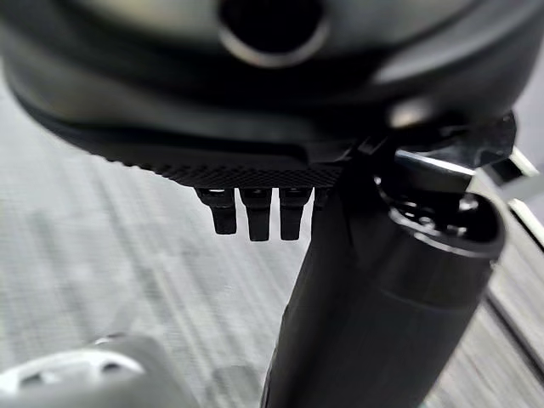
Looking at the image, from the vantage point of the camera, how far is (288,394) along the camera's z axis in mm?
99

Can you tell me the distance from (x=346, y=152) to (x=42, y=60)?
0.07m

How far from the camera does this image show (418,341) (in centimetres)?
7.0

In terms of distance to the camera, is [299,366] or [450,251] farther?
[299,366]

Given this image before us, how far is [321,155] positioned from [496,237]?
49 millimetres

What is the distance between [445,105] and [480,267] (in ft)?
0.13

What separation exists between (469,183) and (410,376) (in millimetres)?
59

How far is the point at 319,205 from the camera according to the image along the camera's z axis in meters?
0.11

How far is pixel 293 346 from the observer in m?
0.09

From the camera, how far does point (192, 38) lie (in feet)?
0.15

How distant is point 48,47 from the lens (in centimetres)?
4.6

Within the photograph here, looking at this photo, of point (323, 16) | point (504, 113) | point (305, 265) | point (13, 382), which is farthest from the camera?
point (13, 382)

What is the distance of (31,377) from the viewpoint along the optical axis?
218 mm

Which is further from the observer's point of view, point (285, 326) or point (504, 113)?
point (285, 326)

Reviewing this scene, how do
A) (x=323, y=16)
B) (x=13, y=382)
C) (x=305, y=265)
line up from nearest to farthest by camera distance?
(x=323, y=16) → (x=305, y=265) → (x=13, y=382)

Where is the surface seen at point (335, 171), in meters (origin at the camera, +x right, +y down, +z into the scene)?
(0.016, -0.013, 0.078)

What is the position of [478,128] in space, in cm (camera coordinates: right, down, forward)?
(4.7, -2.1, 6.3)

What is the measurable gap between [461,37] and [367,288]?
0.06 m

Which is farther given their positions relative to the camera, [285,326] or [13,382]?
[13,382]

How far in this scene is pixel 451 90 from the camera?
52 mm

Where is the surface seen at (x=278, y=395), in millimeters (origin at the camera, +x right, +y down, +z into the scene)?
(-2, 74, 105)

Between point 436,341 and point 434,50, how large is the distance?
0.232ft

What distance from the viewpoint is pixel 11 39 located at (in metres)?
0.04
